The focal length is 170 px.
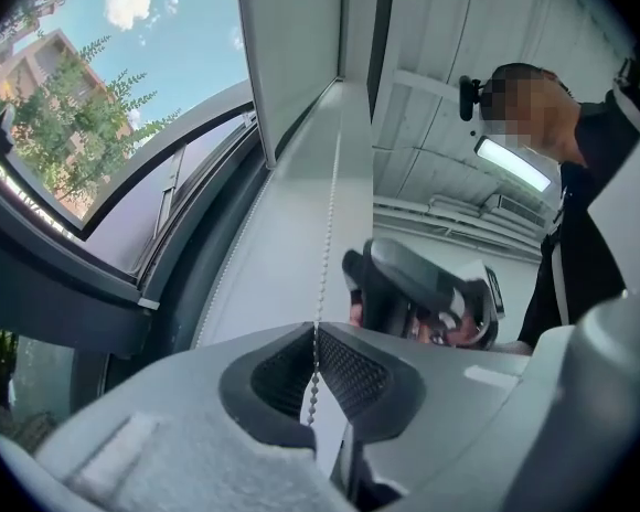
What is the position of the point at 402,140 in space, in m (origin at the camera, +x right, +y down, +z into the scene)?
(0.800, -1.081, 1.297)

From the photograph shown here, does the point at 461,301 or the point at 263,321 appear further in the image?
the point at 263,321

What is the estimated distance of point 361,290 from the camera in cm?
14.9

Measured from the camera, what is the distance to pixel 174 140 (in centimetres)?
27.4

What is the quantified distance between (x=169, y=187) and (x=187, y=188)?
36 mm

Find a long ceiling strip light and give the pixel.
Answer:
(515, 164)

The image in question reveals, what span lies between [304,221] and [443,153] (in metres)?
1.869

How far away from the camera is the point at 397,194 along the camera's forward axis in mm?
1910

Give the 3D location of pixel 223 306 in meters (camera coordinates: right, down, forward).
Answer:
(-0.135, 0.073, 0.211)

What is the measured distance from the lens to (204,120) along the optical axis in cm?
30.8

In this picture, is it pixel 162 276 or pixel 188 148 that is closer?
pixel 162 276

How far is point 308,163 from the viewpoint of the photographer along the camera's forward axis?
340mm

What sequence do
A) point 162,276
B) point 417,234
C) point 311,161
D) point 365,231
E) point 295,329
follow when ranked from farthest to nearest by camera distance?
point 417,234 → point 311,161 → point 365,231 → point 162,276 → point 295,329

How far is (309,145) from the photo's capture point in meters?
0.377

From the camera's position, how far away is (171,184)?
0.237 meters

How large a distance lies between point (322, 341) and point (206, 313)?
0.638 feet

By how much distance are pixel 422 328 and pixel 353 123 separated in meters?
0.582

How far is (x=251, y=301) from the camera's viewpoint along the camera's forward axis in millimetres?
216
